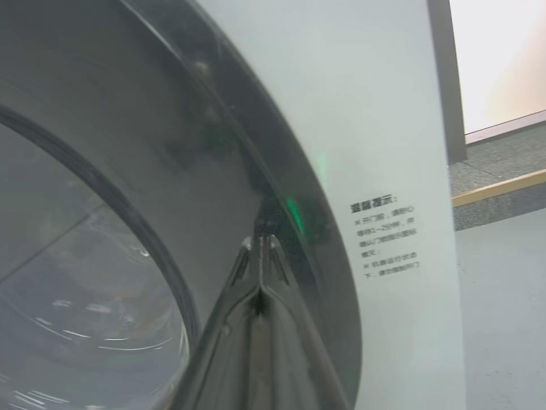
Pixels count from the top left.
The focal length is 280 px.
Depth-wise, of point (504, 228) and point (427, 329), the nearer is point (427, 329).
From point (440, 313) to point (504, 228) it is 85.4cm.
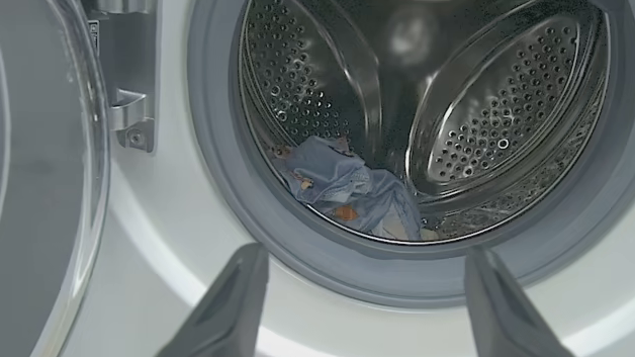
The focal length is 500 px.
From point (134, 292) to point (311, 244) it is 15.2cm.
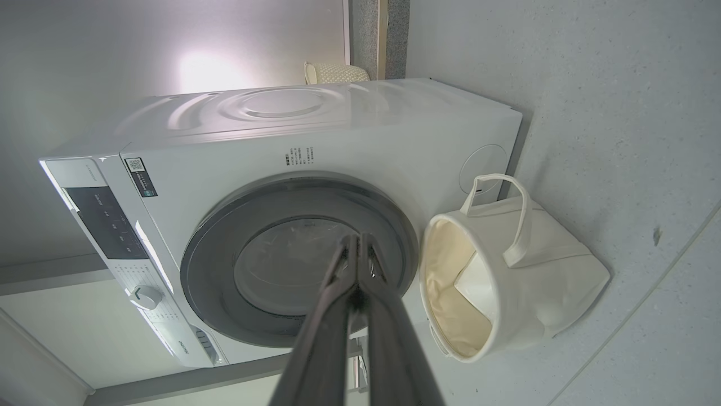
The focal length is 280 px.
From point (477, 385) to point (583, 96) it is 91.4cm.
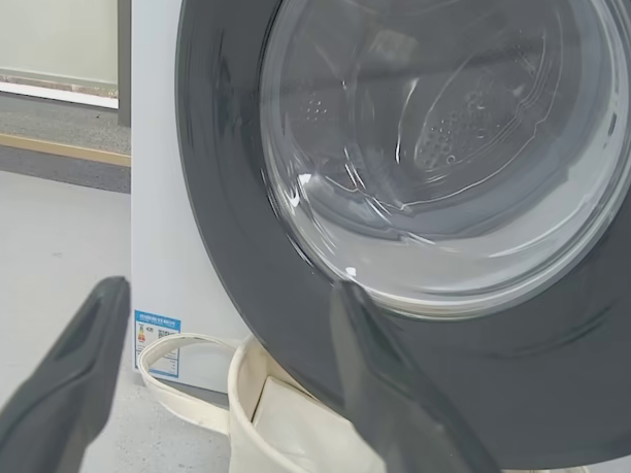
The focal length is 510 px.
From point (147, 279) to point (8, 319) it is 39.2cm.
